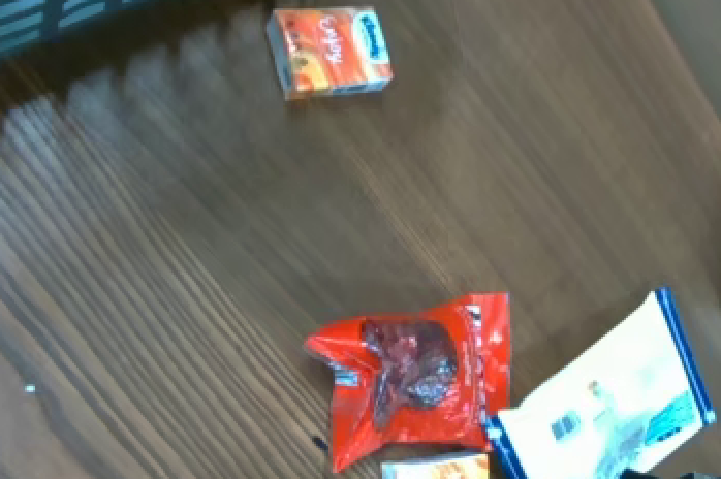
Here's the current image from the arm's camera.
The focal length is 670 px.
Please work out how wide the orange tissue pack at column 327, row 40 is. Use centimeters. 7.5
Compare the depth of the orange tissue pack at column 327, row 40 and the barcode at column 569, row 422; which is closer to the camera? orange tissue pack
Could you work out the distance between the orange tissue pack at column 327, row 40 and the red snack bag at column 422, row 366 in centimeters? 22.1
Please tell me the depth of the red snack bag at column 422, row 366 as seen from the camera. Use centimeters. 42.6
